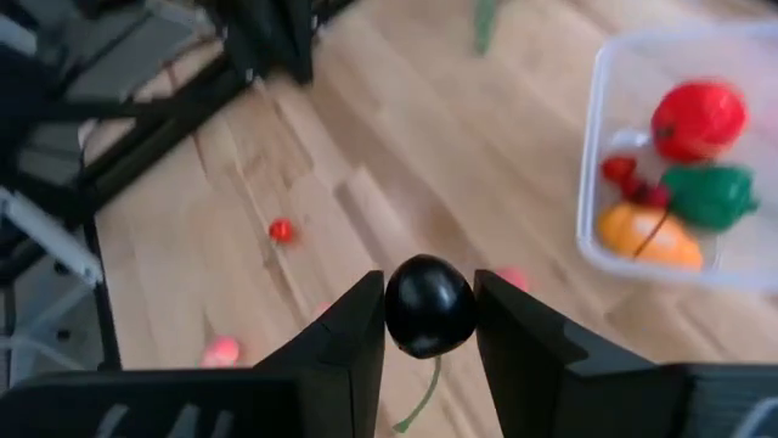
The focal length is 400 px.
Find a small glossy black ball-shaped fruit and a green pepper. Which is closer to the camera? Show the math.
Small glossy black ball-shaped fruit: pixel (430, 298), depth ≈ 9.4 cm
Green pepper: pixel (711, 196), depth ≈ 26.2 cm
Depths: 9.4 < 26.2
Closer to the camera: small glossy black ball-shaped fruit
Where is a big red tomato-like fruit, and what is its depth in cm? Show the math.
Location: (698, 121)
Endpoints: (692, 82), (705, 160)
Size in the image = √((705 - 692)² + (160 - 82)²) = 79 px
Physical size ≈ 5.7 cm
Distance from the camera = focal length · physical size / size in the image = 400 · 5.7 / 79 = 28.9 cm
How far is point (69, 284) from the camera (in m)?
1.721
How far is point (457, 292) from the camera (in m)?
0.096
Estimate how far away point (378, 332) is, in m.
0.085
